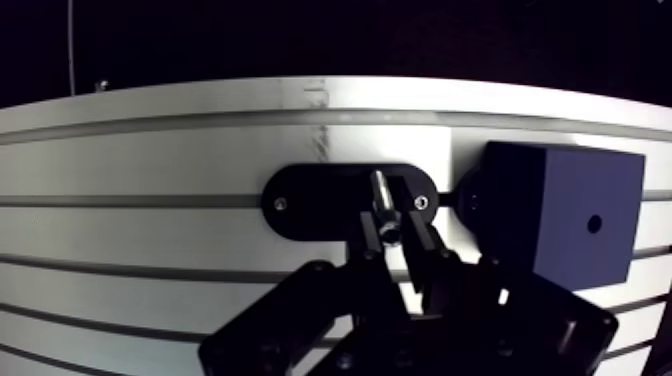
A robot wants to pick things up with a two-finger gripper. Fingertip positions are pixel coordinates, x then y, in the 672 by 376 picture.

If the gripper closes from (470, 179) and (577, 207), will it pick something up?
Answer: No

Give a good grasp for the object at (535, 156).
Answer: [[538, 281], [558, 129]]

